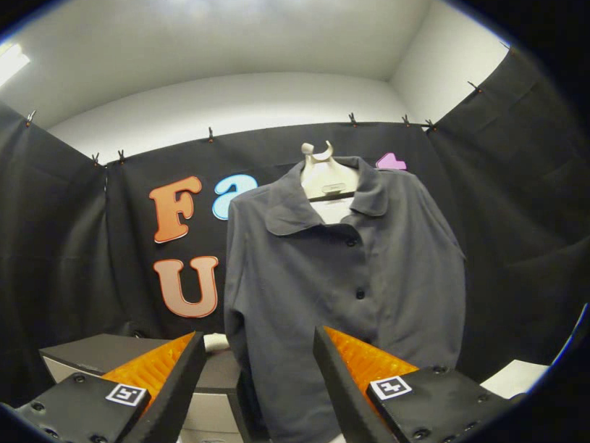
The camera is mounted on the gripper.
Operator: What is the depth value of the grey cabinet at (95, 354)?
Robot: 37.1 cm.
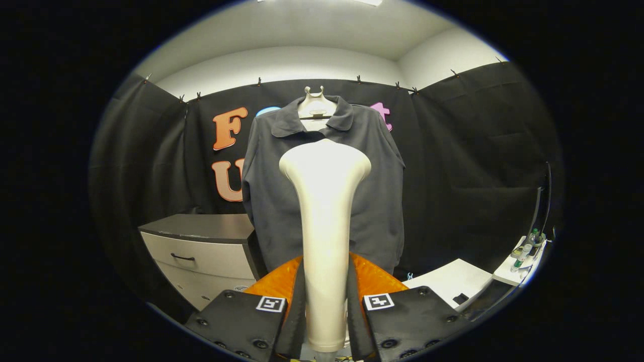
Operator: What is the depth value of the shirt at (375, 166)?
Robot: 48.5 cm.
